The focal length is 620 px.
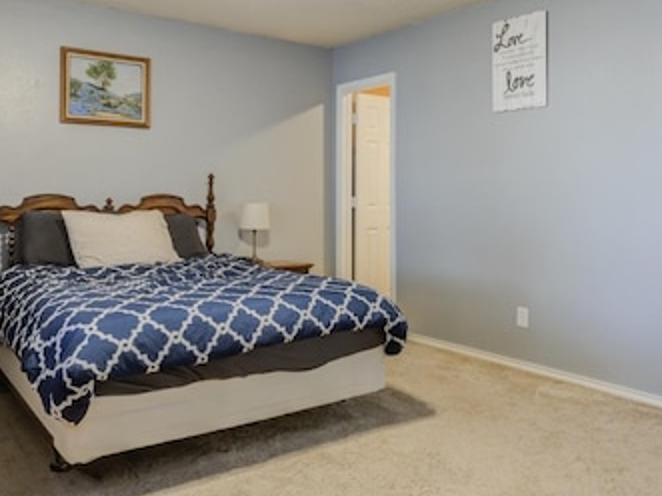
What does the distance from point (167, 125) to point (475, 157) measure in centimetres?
225

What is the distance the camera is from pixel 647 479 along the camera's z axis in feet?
8.25

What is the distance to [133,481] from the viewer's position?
2.50m

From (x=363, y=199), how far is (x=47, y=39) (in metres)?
2.79

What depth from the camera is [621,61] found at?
343 cm

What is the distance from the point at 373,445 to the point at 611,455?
1.01m

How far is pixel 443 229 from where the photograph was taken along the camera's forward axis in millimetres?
4550

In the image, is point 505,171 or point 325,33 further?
point 325,33

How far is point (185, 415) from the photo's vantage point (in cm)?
262

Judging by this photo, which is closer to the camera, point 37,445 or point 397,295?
point 37,445

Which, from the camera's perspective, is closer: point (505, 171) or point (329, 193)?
point (505, 171)

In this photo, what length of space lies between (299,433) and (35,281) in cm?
158

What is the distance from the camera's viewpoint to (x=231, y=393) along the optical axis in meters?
2.73

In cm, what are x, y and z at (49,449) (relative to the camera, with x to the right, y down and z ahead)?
(-123, 87, 280)

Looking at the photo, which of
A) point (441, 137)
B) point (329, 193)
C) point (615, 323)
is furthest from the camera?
point (329, 193)

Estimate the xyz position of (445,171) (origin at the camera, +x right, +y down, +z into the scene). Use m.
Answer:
(0.83, -0.57, 4.50)

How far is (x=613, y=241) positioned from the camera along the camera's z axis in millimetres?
3541

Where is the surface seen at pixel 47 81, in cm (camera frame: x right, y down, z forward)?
(-189, -111, 405)

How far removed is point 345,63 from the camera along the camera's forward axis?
5.30 meters

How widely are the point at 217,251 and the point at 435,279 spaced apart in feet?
5.51

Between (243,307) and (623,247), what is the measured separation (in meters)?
2.18

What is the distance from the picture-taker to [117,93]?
14.2 ft

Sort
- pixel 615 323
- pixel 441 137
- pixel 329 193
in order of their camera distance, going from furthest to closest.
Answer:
pixel 329 193 → pixel 441 137 → pixel 615 323
